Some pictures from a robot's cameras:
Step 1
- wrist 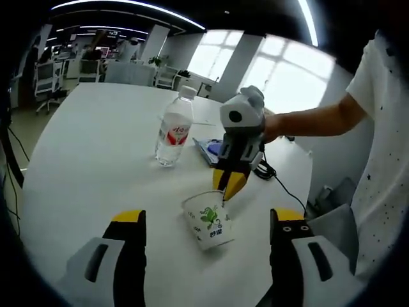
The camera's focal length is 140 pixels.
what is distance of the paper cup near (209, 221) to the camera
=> 16.4 cm
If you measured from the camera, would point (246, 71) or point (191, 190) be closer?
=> point (191, 190)
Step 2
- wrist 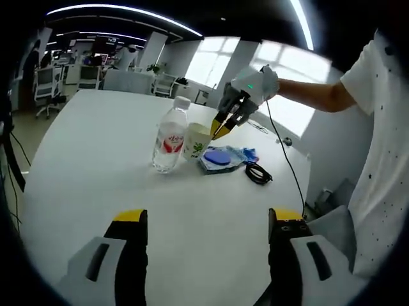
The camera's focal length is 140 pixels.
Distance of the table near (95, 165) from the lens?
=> 21.6 cm
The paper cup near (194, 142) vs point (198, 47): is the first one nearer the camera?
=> yep
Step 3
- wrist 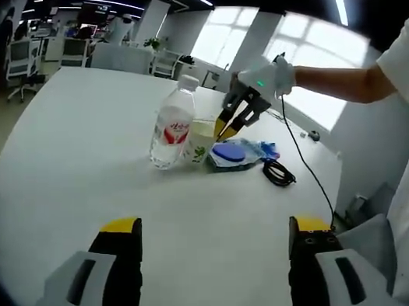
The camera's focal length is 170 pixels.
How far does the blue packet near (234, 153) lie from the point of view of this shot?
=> 45.2 cm
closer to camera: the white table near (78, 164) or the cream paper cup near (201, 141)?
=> the white table
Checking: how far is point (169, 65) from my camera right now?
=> 299.7 cm
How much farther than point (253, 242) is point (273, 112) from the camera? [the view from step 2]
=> 216.4 cm
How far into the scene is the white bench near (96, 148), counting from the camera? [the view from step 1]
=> 23.2 cm
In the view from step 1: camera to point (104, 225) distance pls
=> 12.9 cm
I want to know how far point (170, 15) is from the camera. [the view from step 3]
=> 456.0 cm
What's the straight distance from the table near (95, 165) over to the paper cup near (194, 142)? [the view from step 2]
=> 23.8 cm
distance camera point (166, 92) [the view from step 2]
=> 307.0 cm
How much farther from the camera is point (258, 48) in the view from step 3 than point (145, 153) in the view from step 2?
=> 224.6 cm
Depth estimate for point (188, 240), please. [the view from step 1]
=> 17.5 cm
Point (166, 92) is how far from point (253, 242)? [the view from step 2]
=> 352.0 cm
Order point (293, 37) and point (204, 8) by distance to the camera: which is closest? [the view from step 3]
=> point (293, 37)
